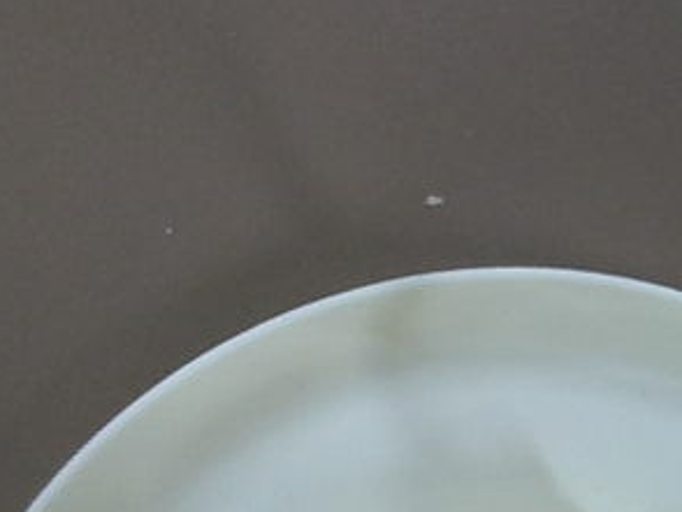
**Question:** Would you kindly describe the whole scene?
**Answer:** A round, white, plate-like dish with a raised rim is partly in view, cut off by the right and bottom edges of the photo. It rests on a plain grey-brown surface that has a couple of tiny pale specks and some soft shadows. No gripper fingers can be seen.

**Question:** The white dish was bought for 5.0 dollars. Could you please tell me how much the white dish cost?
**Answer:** 5.0 dollars

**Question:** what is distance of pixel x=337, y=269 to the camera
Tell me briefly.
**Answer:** Maybe 19.5 cm.

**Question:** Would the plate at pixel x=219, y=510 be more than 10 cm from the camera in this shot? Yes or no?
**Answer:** Yes

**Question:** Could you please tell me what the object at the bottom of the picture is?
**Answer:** A white plate or shallow dish

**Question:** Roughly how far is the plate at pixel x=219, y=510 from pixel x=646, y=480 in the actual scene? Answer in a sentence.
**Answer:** That's roughly 7.3 cm.

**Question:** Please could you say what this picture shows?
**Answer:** The picture shows part of a round white dish on a plain, dark grey-brown surface.

